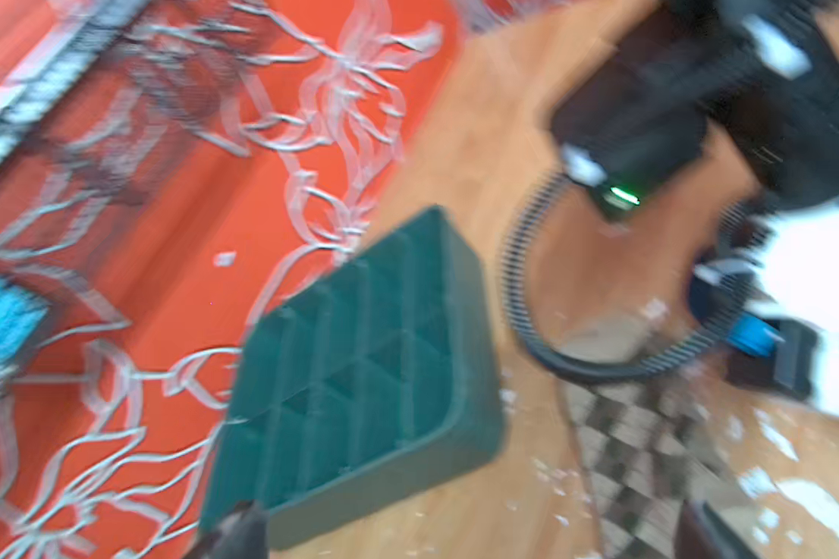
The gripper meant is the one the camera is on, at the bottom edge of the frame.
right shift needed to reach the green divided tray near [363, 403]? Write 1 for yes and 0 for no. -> 0
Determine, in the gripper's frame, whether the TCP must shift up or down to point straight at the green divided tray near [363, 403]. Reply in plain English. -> In gripper coordinates, pointing straight at the green divided tray near [363, 403] requires the gripper to move down.
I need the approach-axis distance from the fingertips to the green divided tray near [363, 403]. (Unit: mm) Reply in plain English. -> Projected onto the approach axis, the distance from the fingertips to the green divided tray near [363, 403] comes to 292 mm.
